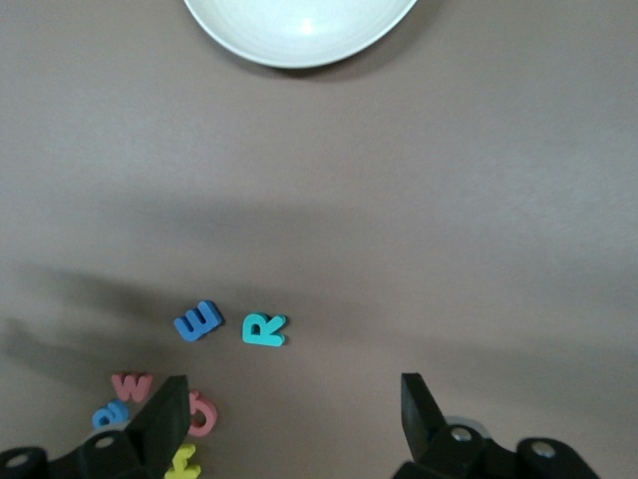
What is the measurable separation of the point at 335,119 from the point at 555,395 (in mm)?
268

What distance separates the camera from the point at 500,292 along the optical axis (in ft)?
0.95

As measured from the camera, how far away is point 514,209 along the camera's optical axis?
282mm

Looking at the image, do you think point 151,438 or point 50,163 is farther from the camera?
point 50,163

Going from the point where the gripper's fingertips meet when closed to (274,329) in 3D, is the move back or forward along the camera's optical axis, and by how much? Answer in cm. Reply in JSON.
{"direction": "forward", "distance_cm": 15.0}

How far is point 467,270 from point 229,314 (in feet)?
0.64

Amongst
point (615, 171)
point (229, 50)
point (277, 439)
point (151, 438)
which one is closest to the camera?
point (151, 438)

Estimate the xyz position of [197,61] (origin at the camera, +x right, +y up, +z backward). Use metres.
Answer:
(-0.100, 0.146, -0.312)

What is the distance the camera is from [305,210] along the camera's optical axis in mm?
308

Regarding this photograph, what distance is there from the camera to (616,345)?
0.28m

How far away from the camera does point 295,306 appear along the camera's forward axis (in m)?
0.32

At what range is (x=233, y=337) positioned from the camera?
328 mm

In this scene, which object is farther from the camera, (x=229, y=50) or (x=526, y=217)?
(x=229, y=50)

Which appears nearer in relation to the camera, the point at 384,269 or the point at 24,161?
the point at 384,269

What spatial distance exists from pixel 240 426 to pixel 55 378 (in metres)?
0.19

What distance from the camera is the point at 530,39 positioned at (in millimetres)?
270

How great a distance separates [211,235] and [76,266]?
13.6 centimetres

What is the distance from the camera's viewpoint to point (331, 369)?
31.6 centimetres

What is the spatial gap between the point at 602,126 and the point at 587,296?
121 mm

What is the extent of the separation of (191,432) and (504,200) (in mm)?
323

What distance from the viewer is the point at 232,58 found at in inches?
12.08

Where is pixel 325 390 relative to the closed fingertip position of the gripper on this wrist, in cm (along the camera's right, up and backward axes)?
(1.4, -6.4, -15.5)

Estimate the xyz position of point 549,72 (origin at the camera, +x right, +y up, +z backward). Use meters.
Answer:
(0.162, 0.119, -0.270)

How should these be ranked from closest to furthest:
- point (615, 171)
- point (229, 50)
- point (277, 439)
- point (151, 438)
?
point (151, 438), point (615, 171), point (229, 50), point (277, 439)

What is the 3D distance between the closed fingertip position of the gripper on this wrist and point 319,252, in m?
0.15

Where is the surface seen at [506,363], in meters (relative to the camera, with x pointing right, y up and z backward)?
(0.142, -0.093, -0.292)

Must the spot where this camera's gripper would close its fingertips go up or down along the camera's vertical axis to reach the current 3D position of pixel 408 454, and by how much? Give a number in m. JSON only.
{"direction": "down", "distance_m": 0.114}
